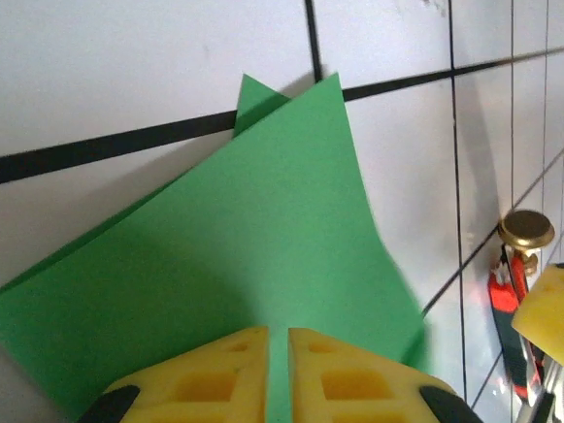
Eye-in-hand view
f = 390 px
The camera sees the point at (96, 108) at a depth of 7 centimetres.
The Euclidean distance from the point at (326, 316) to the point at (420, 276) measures 7 centimetres.
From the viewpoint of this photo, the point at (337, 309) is 12 centimetres away.
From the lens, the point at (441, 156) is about 17 centimetres away.
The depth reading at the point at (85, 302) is 7 centimetres.
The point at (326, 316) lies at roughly 12 centimetres from the camera.
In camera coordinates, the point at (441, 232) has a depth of 18 centimetres.
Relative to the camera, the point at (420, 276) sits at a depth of 17 centimetres.
